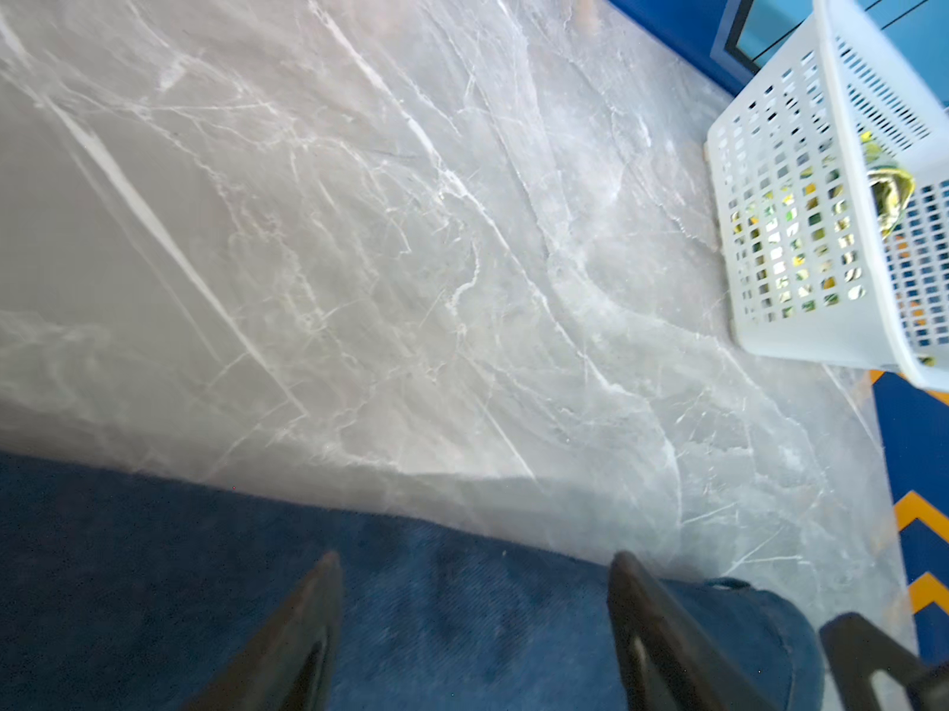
- How far must I push the gripper forward so the fingertips line up with the white perforated basket at column 838, row 294 (cm)?
- Roughly 17 centimetres.
- I need to point straight at the denim at column 103, row 583. How much left/right, how much up/down (cm)?
- 9 centimetres left and 1 centimetre down.
- I'd like the distance from the camera to the denim at column 103, row 583. (Unit: cm)
- Roughly 10 centimetres.
- sideways and vertical correction to aim the gripper at the white perforated basket at column 838, row 294 (cm)?
- 23 centimetres right and 0 centimetres up.
